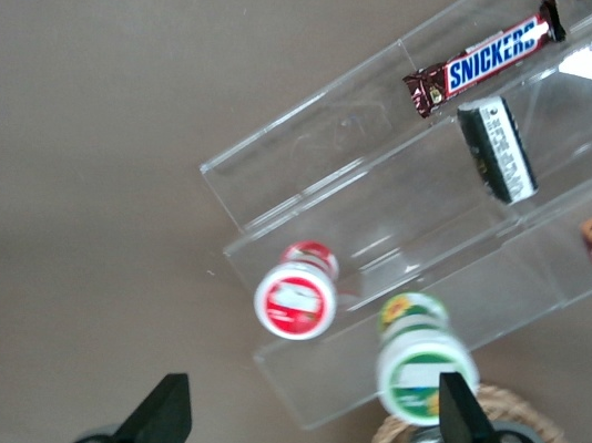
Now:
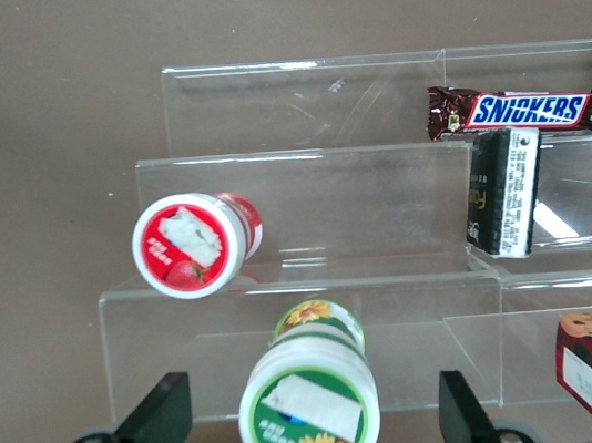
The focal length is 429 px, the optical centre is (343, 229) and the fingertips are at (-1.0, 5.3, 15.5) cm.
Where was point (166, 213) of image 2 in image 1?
[272, 290]
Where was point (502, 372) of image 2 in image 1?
[555, 282]
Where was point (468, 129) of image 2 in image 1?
[450, 96]
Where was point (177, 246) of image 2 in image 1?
[290, 307]
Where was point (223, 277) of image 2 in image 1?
[328, 312]
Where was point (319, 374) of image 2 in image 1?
[420, 357]
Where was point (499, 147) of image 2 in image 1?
[476, 125]
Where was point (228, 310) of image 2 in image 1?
[342, 326]
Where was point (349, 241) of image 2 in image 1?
[400, 235]
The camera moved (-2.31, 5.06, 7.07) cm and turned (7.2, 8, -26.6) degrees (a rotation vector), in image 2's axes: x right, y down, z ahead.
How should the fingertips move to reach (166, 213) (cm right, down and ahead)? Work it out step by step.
In image 1: (272, 290)
Lens distortion: small
Corrected for the turn = (272, 290) rotated by (-7.2, -8, 26.6) degrees = (174, 293)
Disparity in y = 293 − 213 = 80 px
Pixels from centre = 293 − 229 = 64 px
Depth = (focal length × move down − pixels from centre × move ahead) / disparity = (429 × 5.06 − 64 × 7.07) / 80 = (2170.74 − 452.48) / 80 = 1718.26 / 80 = 21.5 cm
Right of the camera = (x − centre x) × depth / focal length = (166 − 343) × 21.5 / 429 = -8.9 cm
Down from the camera = (y − centre y) × depth / focal length = (213 − 229) × 21.5 / 429 = -0.8 cm
From the fingertips = (right, down, depth) − fingertips = (-8.9, -0.8, 21.5) − (-1.0, 5.3, 15.5) = (-7.9, -6.1, 6.0) cm
Between the fingers? no
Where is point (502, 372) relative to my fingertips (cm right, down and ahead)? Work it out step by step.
In image 1: (555, 282)
Lens distortion: small
Corrected for the turn = (555, 282) rotated by (-7.2, -8, 26.6) degrees = (436, 407)
Disparity in x = 436 − 502 = -66 px
Pixels from centre = 436 − 343 = 93 px
Depth = (focal length × move right − pixels from centre × move ahead) / disparity = (429 × (-2.31) − 93 × 7.07) / (-66) = (-990.99 − 657.51) / (-66) = -1648.5 / (-66) = 25.0 cm
Right of the camera = (x − centre x) × depth / focal length = (502 − 343) × 25.0 / 429 = 9.3 cm
Down from the camera = (y − centre y) × depth / focal length = (372 − 229) × 25.0 / 429 = 8.3 cm
From the fingertips = (right, down, depth) − fingertips = (9.3, 8.3, 25.0) − (-1.0, 5.3, 15.5) = (10.3, 3.0, 9.5) cm
Between the fingers? no
